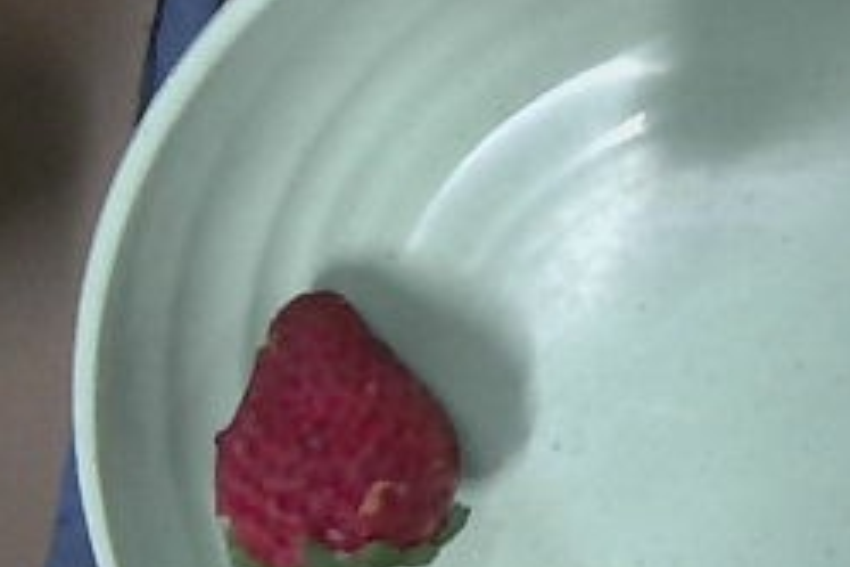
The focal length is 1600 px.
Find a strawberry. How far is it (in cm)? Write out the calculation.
Location: (339, 445)
Opposite edges: (220, 435), (455, 435)
Span in pixels = 455 - 220 = 235 px
Actual span ≈ 2.9 cm
Depth = focal length × actual span / span in pixels = 1600 × 2.9 / 235 = 19.7 cm
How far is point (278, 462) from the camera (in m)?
0.190
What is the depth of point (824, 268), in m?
0.181
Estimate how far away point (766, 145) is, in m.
0.175
